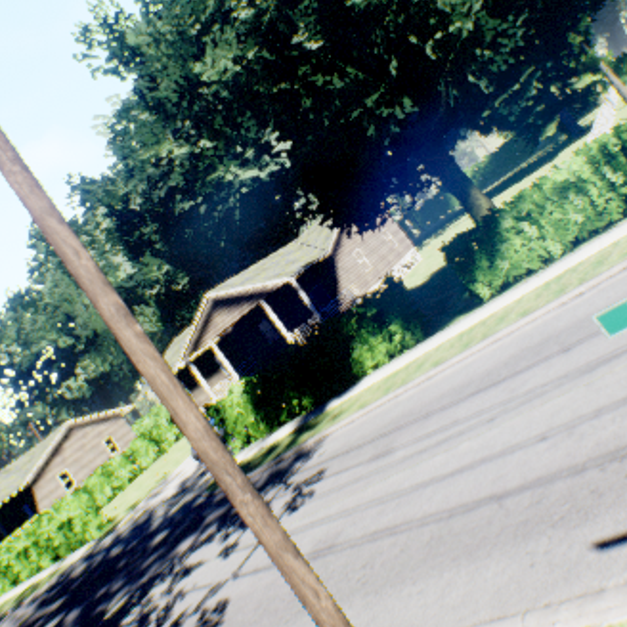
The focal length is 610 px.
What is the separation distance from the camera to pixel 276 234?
6866cm

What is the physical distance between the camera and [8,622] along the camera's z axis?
27.6m

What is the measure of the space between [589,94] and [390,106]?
35.5 m

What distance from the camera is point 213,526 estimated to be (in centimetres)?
1768

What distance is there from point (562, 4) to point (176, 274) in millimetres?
48971

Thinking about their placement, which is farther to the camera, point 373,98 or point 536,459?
point 373,98

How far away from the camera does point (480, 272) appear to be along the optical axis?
58.2ft

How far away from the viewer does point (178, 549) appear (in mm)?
18088

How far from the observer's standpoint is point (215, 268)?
64959mm

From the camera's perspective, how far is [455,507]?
8964mm

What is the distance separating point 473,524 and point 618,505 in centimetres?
209

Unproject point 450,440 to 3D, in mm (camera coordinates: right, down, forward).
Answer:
(2359, 2079, 11169)

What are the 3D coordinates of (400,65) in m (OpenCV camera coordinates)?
(2.07, -5.94, 13.78)

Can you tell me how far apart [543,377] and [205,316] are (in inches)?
1120

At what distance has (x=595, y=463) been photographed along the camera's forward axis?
7495 mm

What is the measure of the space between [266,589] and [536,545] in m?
5.63

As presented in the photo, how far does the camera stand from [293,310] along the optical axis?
40.3 meters

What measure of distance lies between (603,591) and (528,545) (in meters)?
1.30

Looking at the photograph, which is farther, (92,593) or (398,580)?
(92,593)

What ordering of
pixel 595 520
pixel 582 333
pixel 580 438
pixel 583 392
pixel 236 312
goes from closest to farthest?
1. pixel 595 520
2. pixel 580 438
3. pixel 583 392
4. pixel 582 333
5. pixel 236 312

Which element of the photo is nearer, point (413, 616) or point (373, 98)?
point (413, 616)

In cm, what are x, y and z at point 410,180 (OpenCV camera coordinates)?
(363, -514, 2260)

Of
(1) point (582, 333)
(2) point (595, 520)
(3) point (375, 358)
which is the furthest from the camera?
(3) point (375, 358)
